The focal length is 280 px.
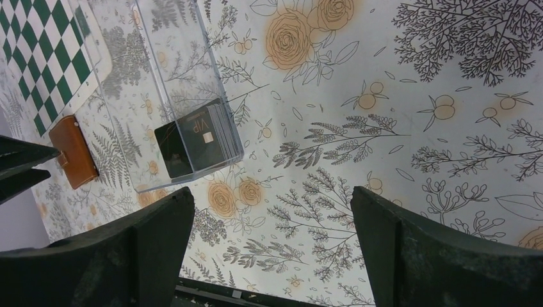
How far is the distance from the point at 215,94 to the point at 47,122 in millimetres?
422

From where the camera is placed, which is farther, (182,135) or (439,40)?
(182,135)

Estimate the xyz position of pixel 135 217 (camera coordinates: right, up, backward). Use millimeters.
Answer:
(-49, -22, -98)

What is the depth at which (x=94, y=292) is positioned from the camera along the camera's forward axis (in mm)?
67

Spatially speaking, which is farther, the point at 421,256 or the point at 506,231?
the point at 506,231

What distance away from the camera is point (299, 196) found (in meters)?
0.241

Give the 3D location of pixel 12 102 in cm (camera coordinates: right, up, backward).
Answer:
(-54.0, 11.3, -56.6)

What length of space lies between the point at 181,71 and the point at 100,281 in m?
0.249

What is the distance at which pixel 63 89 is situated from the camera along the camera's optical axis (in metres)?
0.432

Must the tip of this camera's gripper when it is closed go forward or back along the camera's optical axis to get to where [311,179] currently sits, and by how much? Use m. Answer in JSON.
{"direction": "forward", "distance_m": 0.082}

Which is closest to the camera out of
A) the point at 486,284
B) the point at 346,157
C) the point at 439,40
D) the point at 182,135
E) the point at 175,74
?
the point at 486,284

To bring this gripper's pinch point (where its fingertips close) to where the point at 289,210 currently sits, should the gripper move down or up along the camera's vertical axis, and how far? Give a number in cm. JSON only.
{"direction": "down", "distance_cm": 3.0}

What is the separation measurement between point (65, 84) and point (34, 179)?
16.5 centimetres

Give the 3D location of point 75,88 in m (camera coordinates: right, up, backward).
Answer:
(-0.297, 0.102, -0.409)

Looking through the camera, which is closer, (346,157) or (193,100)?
(346,157)

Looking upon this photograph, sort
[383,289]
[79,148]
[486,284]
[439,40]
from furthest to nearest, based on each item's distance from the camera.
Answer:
[79,148] > [439,40] > [383,289] > [486,284]

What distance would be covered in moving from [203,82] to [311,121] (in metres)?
0.119

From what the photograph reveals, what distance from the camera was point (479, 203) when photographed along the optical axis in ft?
0.559

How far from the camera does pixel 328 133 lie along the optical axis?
214mm

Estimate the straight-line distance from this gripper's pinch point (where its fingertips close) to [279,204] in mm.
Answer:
109

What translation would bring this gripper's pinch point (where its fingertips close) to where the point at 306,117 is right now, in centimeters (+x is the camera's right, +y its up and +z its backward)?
(2.6, 5.0, -7.1)

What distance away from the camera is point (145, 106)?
329 mm

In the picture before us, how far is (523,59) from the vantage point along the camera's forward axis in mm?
145

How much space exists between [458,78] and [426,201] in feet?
0.266

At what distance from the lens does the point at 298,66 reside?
0.701 ft

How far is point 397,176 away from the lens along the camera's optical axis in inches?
7.60

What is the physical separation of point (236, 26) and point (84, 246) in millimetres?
215
